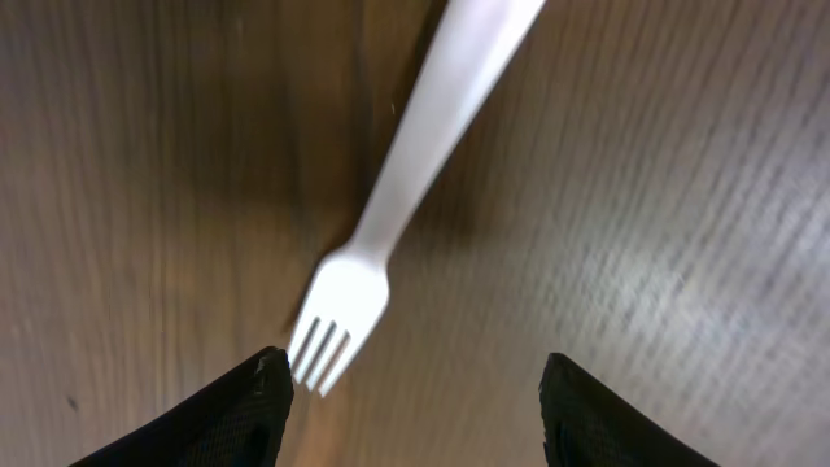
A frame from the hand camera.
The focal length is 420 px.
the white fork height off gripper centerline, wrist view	Up 7.5 centimetres.
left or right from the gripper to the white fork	Right.
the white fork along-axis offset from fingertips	5.6 centimetres.
